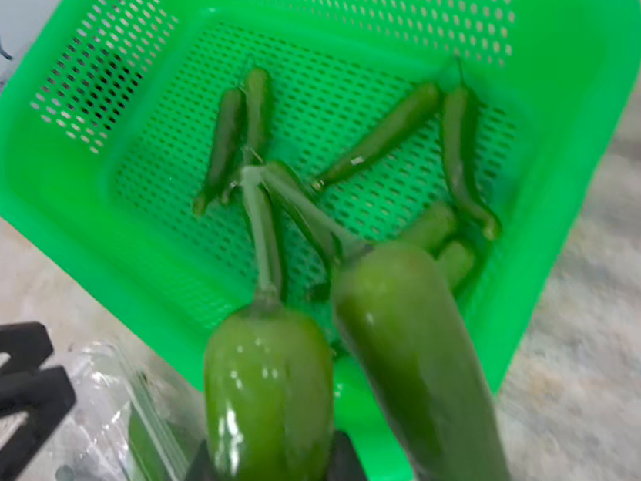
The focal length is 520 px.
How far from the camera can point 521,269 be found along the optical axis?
0.722 feet

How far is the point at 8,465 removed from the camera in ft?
0.541

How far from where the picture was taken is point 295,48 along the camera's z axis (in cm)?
40.7

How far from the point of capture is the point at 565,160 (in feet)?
0.746

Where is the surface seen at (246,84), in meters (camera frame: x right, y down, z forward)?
(-0.058, -0.114, 0.385)

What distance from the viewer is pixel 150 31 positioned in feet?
1.371

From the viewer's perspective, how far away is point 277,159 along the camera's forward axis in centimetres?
38.0

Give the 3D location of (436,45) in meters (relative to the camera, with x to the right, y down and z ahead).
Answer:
(0.075, -0.122, 0.341)

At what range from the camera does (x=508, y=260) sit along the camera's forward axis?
22.6 centimetres

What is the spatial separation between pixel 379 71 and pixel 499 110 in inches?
3.49

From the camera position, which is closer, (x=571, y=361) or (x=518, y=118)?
(x=571, y=361)

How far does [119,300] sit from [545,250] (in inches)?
8.16

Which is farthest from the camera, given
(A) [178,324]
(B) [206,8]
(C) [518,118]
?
(B) [206,8]

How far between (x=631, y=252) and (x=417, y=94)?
0.145 metres

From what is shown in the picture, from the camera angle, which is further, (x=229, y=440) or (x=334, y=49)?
(x=334, y=49)

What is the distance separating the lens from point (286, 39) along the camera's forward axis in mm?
410

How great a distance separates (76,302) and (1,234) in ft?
0.412

